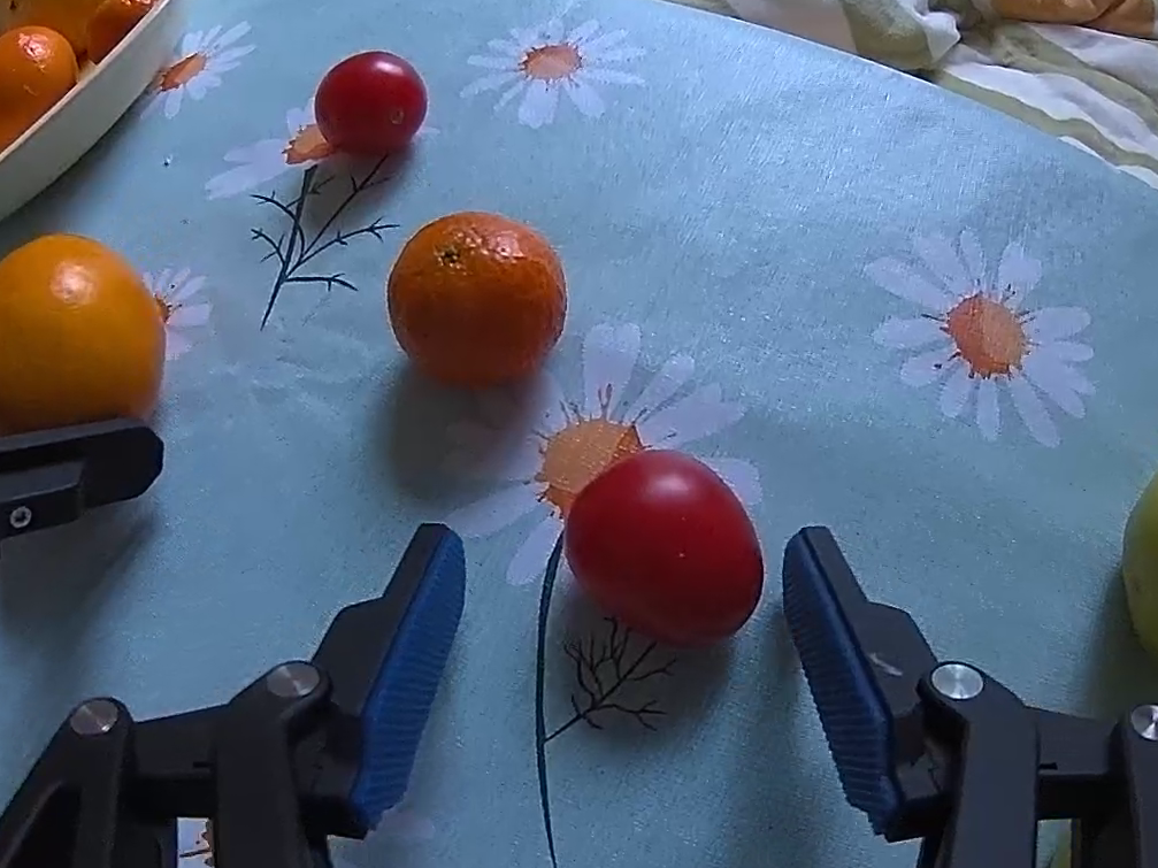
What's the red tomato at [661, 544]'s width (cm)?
3.4
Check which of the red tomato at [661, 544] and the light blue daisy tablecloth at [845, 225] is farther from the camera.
light blue daisy tablecloth
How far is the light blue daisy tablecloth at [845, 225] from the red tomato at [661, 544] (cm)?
10.1
